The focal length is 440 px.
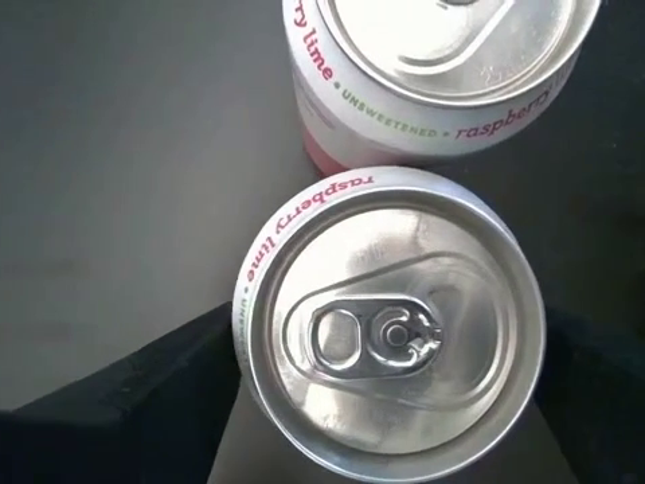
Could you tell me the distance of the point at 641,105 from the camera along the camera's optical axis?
0.202 metres

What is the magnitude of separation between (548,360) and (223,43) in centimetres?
18.4

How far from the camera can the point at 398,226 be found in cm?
8.6

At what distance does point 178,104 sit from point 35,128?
0.211 feet

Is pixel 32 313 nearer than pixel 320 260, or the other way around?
pixel 320 260

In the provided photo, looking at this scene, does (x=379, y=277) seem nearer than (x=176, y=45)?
Yes

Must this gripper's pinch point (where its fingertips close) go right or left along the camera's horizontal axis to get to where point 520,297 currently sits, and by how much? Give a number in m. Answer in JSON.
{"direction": "right", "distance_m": 0.025}

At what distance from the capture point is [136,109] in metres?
0.199

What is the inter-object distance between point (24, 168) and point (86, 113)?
0.122 ft

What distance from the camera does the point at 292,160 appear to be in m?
0.200

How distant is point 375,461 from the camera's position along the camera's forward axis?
0.085 metres

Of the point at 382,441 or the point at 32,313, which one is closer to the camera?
the point at 382,441

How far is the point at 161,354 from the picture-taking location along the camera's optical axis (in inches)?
3.02

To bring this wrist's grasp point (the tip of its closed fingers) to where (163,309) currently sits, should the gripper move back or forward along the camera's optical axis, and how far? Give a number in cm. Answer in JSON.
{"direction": "forward", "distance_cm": 9.2}

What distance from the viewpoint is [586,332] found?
81 mm

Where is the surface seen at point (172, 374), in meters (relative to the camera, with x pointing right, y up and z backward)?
(-0.024, -0.021, -0.070)

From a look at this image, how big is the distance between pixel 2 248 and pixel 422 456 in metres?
0.204

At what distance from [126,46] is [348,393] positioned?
0.187 meters

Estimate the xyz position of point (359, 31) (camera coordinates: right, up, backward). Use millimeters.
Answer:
(7, 39, -81)

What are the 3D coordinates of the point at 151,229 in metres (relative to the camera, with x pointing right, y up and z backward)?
(-0.078, 0.006, -0.200)

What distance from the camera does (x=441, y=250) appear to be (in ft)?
0.280

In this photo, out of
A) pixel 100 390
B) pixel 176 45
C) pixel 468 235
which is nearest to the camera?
pixel 100 390

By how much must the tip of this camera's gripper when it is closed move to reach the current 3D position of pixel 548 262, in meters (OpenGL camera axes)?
(0.094, 0.010, -0.094)

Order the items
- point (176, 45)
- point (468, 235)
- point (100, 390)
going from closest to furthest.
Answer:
point (100, 390) → point (468, 235) → point (176, 45)

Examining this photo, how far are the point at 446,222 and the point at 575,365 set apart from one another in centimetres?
3.4

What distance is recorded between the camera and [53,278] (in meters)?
0.200

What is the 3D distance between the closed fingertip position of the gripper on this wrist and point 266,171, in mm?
112
